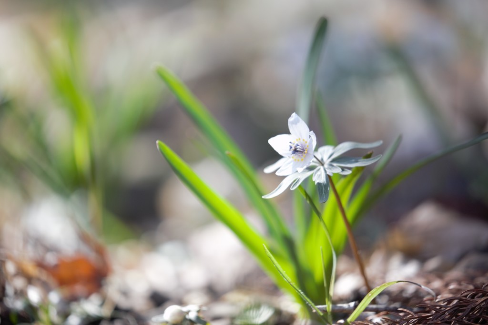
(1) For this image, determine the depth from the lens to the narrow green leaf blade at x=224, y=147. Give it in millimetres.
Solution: 191 mm, roughly.
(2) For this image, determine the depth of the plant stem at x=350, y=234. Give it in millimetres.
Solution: 163 mm, roughly.
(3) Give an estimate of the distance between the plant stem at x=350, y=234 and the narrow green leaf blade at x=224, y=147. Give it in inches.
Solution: Around 2.2 in.
